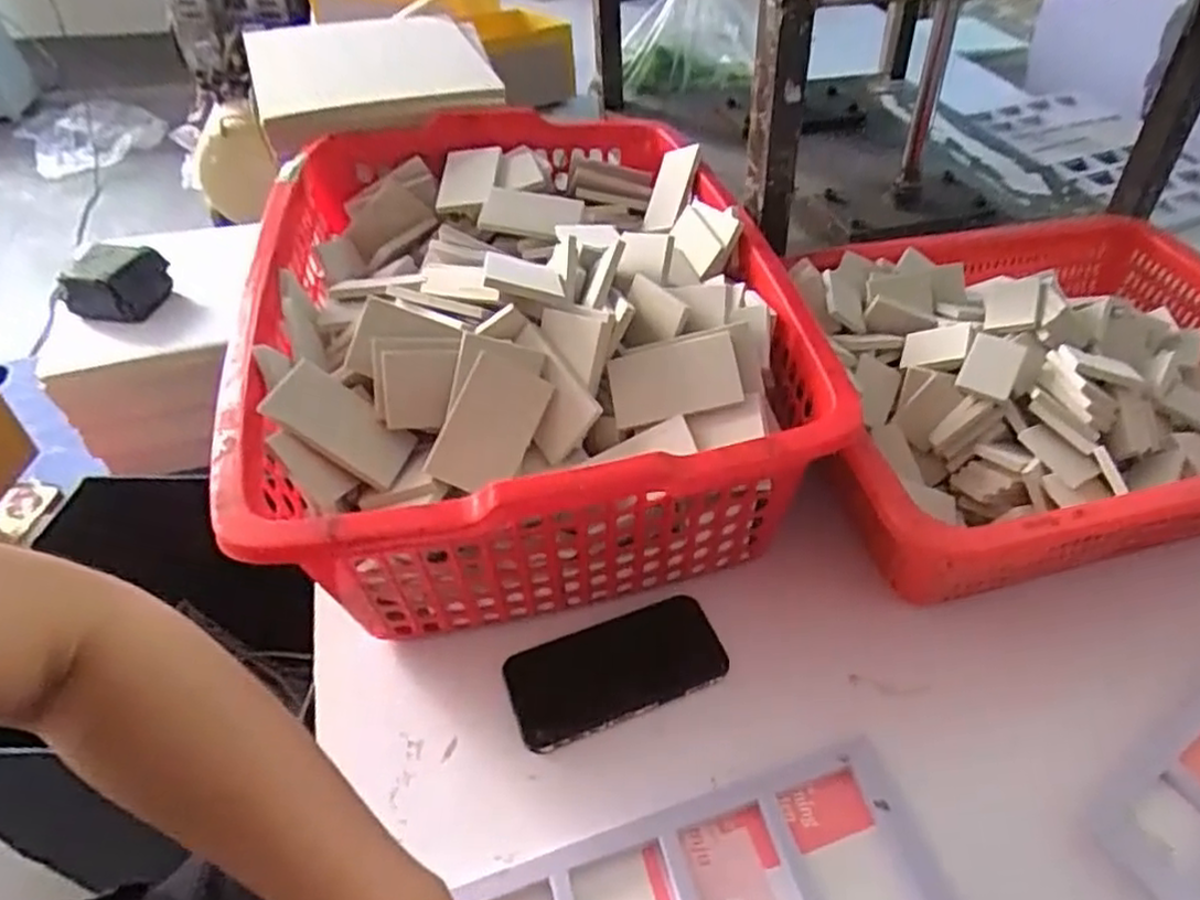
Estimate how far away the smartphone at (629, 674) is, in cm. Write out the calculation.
Edge pixels: (512, 711), (713, 629)
Real size parallel to the image plane ≈ 15.1 cm
Apparent size = sqrt((713 - 512)^2 + (711 - 629)^2) = 217 px
Focal length ≈ 760 px
Depth = focal length * real size / apparent size = 760 * 15.1 / 217 = 52.9 cm
